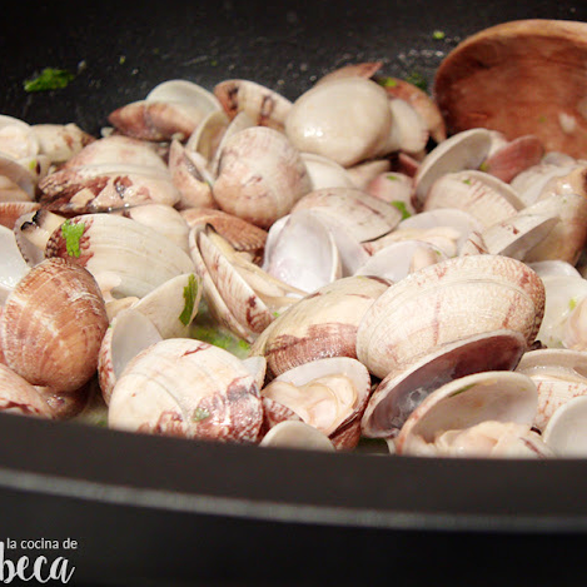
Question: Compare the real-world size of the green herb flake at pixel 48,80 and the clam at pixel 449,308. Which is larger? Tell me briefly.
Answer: The clam.

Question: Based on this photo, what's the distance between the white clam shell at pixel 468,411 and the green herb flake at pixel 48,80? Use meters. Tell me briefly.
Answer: I'd say 0.171 meters.

